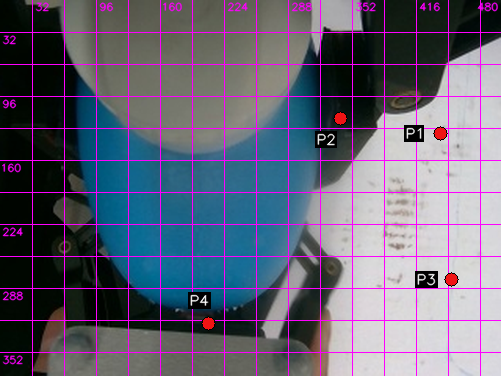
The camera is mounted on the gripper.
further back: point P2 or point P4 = point P4
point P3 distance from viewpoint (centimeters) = 34.5
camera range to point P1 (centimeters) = 35.8
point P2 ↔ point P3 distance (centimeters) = 35.1
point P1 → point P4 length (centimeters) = 35.2
